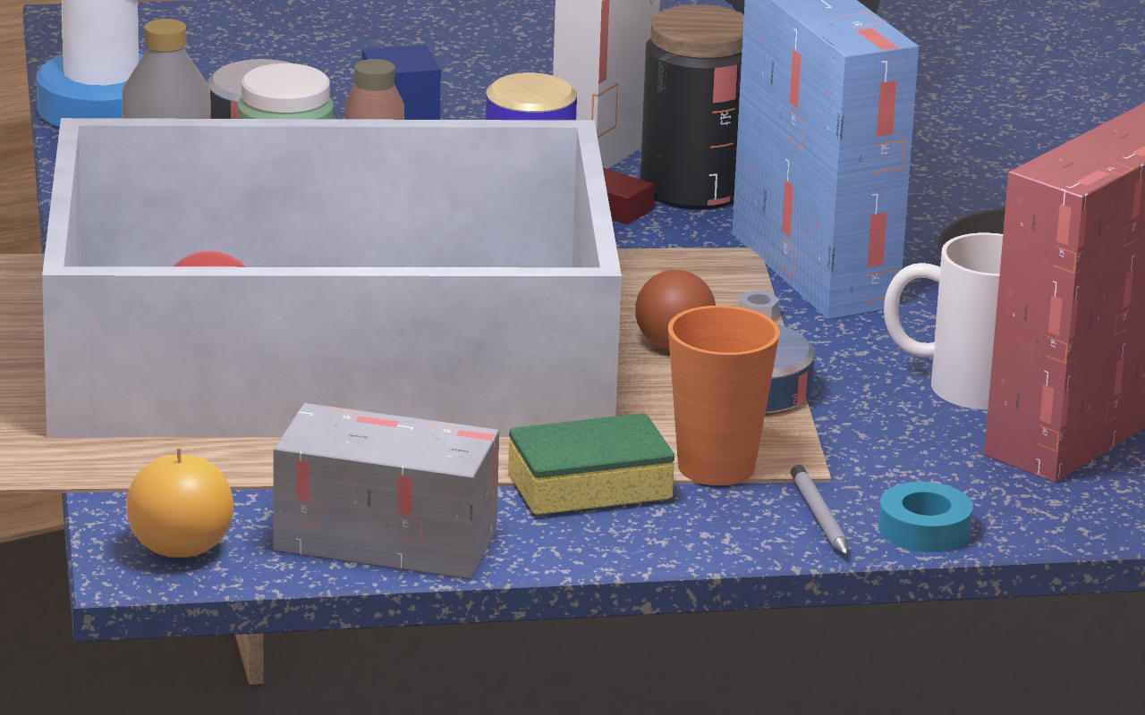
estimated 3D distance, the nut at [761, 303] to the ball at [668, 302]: 0.4 ft
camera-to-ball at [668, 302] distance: 9.4 ft
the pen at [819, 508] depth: 8.8 ft
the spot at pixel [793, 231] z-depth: 9.8 ft
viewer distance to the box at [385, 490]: 8.5 ft
